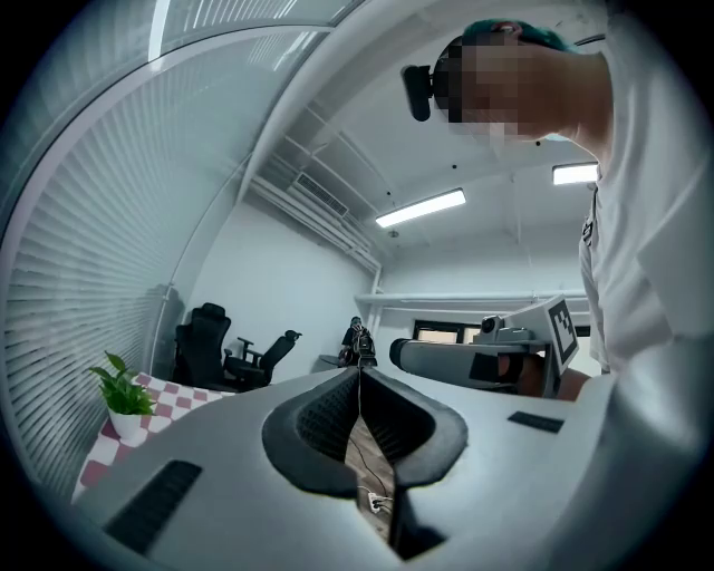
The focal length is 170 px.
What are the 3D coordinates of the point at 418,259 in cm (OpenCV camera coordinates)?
(133.1, -56.0, 348.9)

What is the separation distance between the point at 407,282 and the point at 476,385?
351.4 cm

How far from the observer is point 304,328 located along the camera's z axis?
2928 millimetres

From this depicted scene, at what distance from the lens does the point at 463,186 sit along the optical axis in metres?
1.860

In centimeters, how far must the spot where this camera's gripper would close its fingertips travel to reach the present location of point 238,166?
168.9

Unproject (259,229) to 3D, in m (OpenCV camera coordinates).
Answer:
(-1.591, -0.907, 2.415)

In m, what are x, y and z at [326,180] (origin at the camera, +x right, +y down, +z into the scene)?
(-0.536, -1.803, 2.571)

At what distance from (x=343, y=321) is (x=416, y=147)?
3.370m

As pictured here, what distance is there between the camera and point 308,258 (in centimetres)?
304.0

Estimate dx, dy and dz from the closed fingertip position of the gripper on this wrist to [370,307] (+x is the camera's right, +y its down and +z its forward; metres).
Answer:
(0.317, 0.491, 3.925)

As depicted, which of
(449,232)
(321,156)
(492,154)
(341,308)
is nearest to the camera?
(492,154)

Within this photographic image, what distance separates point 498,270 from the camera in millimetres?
2355

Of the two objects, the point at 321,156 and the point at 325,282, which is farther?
the point at 325,282

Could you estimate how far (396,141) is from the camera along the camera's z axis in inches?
69.85

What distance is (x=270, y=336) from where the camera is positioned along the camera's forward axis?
2494mm

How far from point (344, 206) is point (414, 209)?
1113mm

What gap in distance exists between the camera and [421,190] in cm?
229.7

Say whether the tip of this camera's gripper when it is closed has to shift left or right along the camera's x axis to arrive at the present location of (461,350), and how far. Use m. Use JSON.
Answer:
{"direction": "right", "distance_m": 0.064}

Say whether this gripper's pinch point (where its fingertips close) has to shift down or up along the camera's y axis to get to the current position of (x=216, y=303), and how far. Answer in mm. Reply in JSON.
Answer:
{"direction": "down", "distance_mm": 212}

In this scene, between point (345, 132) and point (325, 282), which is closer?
point (345, 132)

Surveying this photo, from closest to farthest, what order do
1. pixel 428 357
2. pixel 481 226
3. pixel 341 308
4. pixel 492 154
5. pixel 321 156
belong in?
pixel 428 357
pixel 492 154
pixel 321 156
pixel 481 226
pixel 341 308

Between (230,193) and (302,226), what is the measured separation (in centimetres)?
168.0

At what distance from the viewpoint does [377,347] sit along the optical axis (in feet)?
11.705

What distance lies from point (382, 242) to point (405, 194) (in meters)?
1.322

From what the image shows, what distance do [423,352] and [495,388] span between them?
0.215 feet

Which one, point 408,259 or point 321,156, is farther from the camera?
point 408,259

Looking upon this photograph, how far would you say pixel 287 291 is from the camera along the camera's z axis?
2.732 metres
